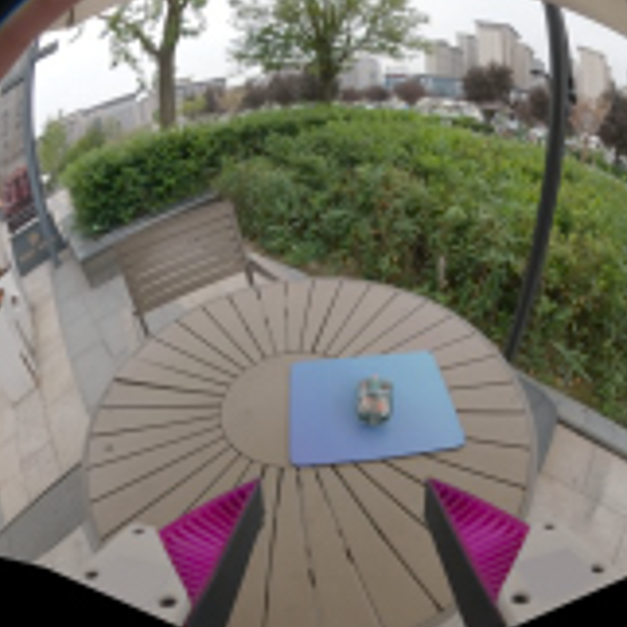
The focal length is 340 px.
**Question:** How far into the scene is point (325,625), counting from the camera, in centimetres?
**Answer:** 26.2cm

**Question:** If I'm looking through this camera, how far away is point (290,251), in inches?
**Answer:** 102.9in

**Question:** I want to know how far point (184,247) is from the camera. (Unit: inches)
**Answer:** 47.1in

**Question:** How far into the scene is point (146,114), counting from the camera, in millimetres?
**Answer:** 3959mm

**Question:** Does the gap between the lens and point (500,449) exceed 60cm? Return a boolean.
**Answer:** false

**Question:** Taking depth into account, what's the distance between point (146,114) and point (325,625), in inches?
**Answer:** 222.5in

